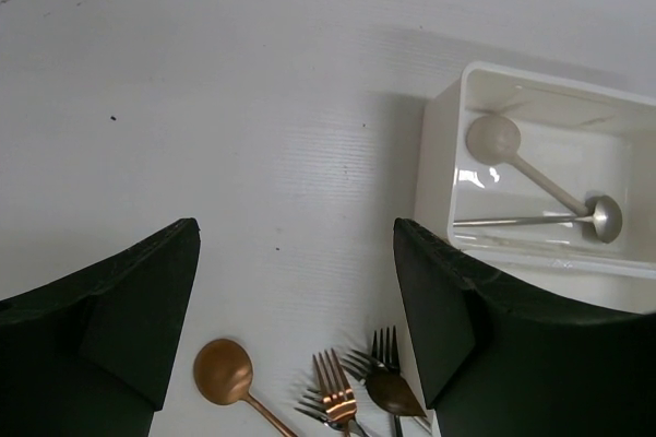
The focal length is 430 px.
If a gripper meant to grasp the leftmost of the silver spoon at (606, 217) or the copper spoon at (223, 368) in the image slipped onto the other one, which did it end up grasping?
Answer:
The silver spoon
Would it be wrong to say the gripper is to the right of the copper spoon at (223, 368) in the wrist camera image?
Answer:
No
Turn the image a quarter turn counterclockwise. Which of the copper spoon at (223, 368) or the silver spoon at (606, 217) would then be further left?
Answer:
The silver spoon
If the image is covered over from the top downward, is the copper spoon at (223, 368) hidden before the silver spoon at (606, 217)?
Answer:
No
